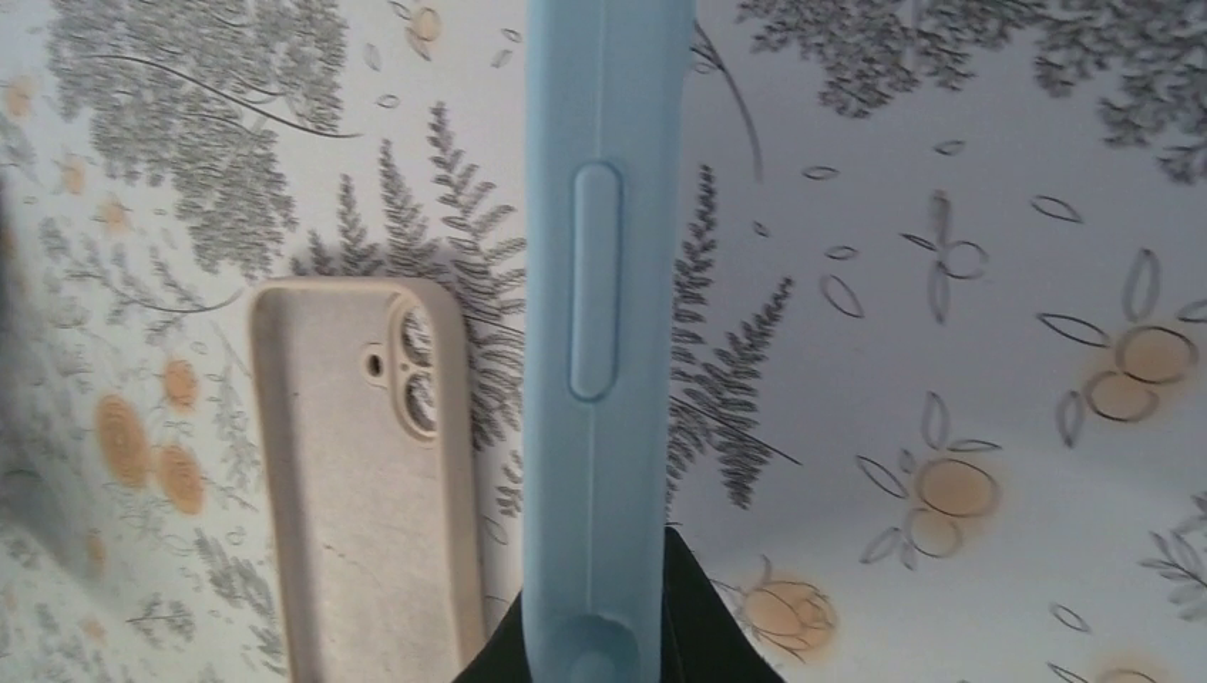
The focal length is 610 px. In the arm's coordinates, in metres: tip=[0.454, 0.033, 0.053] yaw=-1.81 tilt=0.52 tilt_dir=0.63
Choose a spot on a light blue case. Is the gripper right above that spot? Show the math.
Light blue case: at (592, 575)
Going straight down, the gripper lands at: (700, 480)
Gap right in the picture ≈ 0.012 m, after correcting for the viewing angle (in raw pixels, the point is left of the landing spot)
Gap up in the picture ≈ 0.016 m, after correcting for the viewing angle (in raw pixels, the point is below the landing spot)
Picture right, in the arm's axes = (cos(yaw), sin(yaw)) = (cos(-1.81), sin(-1.81)) = (-0.237, -0.972)
Picture up, in the arm's axes = (-sin(yaw), cos(yaw)) = (0.972, -0.237)
Move = gap right × picture right + gap up × picture up = 0.012 × (-0.237, -0.972) + 0.016 × (0.972, -0.237) = (0.013, -0.015) m
New position = tip + move = (0.454, 0.033) + (0.013, -0.015) = (0.467, 0.018) m
Length of the move = √(0.013² + (-0.015)²) = 0.01985 m
Lined up (within 0.02 m)? 0.01985 < 0.02, so yes
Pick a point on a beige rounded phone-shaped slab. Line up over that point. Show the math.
Beige rounded phone-shaped slab: at (370, 468)
Going straight down, the gripper lands at: (700, 480)
Gap right in the picture ≈ -0.101 m
Gap up in the picture ≈ -0.010 m
Picture right, in the arm's axes = (cos(yaw), sin(yaw)) = (cos(-1.81), sin(-1.81)) = (-0.237, -0.972)
Picture up, in the arm's axes = (-sin(yaw), cos(yaw)) = (0.972, -0.237)
Move = gap right × picture right + gap up × picture up = -0.101 × (-0.237, -0.972) + (-0.010) × (0.972, -0.237) = (0.014, 0.101) m
New position = tip + move = (0.454, 0.033) + (0.014, 0.101) = (0.468, 0.134) m
Length of the move = √(0.014² + 0.101²) = 0.102 m
Lined up before moving (within 0.02 m)? 0.102 ≥ 0.02, so no
